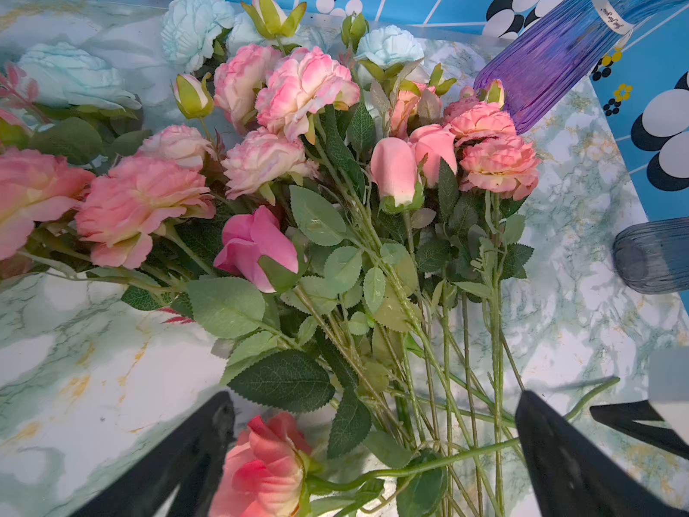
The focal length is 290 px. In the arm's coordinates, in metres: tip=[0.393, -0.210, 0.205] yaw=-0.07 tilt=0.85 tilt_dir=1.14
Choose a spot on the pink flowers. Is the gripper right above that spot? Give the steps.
Pink flowers: at (134, 201)
Going straight down, the gripper lands at: (304, 373)
Offset right in the picture ≈ -0.110 m
Offset up in the picture ≈ 0.093 m
Picture right, in the arm's axes = (cos(yaw), sin(yaw)) = (cos(-0.07), sin(-0.07)) = (0.998, -0.070)
Picture up, in the arm's axes = (-sin(yaw), cos(yaw)) = (0.070, 0.998)
Move = offset right × picture right + offset up × picture up = -0.110 × (0.998, -0.070) + 0.093 × (0.070, 0.998) = (-0.103, 0.101) m
New position = tip + move = (0.393, -0.210) + (-0.103, 0.101) = (0.290, -0.109) m
Distance to move = √((-0.103)² + 0.101²) = 0.144 m
Lined up (within 0.02 m)? 0.144 ≥ 0.02, so no
